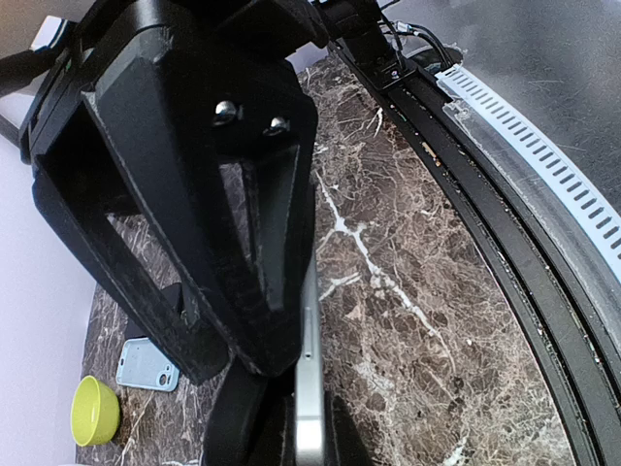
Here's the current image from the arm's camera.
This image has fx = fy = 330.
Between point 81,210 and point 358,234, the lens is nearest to point 81,210.
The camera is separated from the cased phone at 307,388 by 7.8 centimeters.
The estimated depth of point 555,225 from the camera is 22.3 centimeters.
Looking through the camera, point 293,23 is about 7.4 centimeters away.
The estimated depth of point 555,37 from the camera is 30.6 centimeters.
